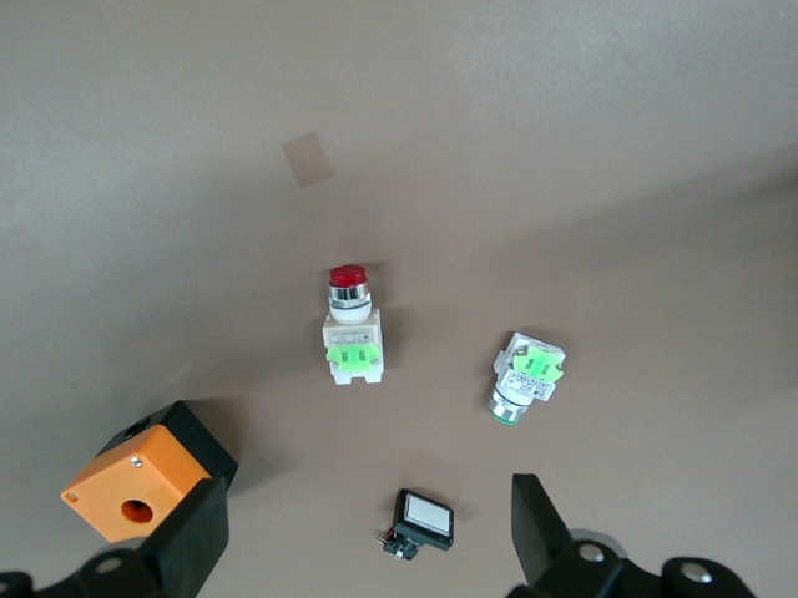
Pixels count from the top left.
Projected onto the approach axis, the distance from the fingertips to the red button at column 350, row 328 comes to 15.7 cm.
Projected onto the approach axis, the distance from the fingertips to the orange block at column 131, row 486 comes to 15.1 cm.
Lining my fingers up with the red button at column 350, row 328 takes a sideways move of 2.4 cm to the left.
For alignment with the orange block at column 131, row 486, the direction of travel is left.
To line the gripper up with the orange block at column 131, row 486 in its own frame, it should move 17.2 cm to the left and 7.4 cm down.
